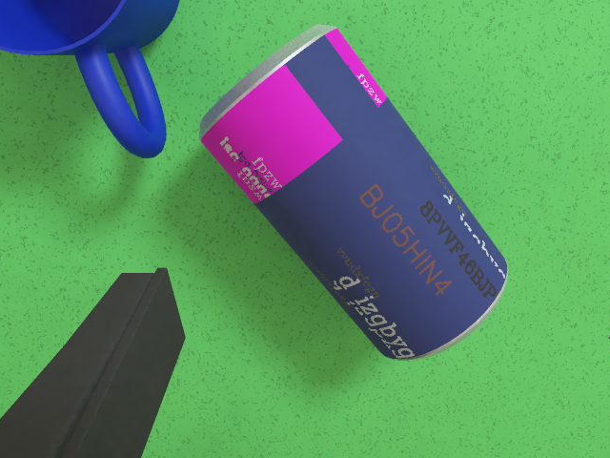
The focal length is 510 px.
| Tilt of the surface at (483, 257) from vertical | 39 deg |
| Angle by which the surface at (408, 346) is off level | 32 deg |
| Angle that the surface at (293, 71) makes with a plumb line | 71 deg |
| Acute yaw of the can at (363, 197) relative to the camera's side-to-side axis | 51 deg |
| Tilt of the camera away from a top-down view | 15 deg |
